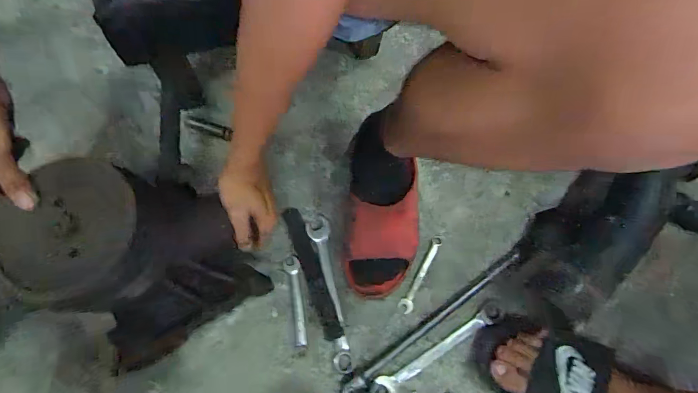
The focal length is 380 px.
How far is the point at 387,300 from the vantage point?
22.15 inches

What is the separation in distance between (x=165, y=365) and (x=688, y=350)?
72.9 centimetres

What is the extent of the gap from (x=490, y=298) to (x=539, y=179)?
0.684ft

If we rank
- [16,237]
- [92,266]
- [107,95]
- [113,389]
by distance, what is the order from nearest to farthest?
[16,237], [92,266], [113,389], [107,95]

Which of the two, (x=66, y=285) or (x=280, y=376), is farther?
(x=280, y=376)

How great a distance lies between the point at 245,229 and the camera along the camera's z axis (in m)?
0.46

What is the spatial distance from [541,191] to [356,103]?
336mm

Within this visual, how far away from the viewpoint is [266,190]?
0.49m

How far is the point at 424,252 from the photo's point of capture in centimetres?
58.8

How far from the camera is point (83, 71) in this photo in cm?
71.4

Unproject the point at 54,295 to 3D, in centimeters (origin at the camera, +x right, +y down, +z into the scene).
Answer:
(-32.1, 10.8, 41.3)

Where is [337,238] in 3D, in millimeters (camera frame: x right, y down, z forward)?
(-18, 66, 586)

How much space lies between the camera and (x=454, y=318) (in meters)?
0.56

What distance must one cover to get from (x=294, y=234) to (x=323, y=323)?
0.458 feet

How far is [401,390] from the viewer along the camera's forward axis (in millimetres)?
535

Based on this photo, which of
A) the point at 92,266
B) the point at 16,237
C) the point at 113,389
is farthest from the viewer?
the point at 113,389

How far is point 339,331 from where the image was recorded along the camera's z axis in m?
0.55

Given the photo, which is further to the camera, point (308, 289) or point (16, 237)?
point (308, 289)

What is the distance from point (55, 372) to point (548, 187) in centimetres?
77.0

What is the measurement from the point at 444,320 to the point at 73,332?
53.0 centimetres

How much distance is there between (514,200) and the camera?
24.07 inches

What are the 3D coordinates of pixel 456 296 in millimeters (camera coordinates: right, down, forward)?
(163, 151, 572)
